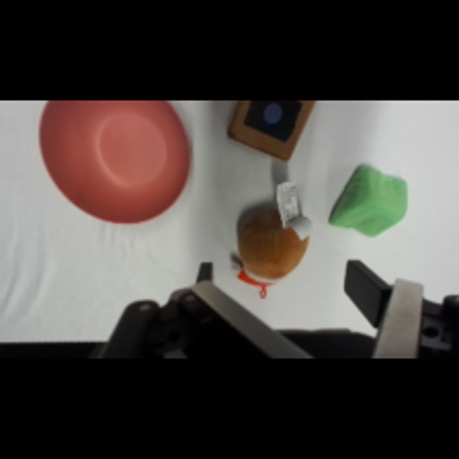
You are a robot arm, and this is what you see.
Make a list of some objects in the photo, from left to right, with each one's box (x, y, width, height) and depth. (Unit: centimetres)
1. red bowl: [41, 100, 150, 123], 34.4 cm
2. brown wooden box: [227, 100, 89, 62], 30.4 cm
3. green block: [330, 166, 78, 72], 32.3 cm

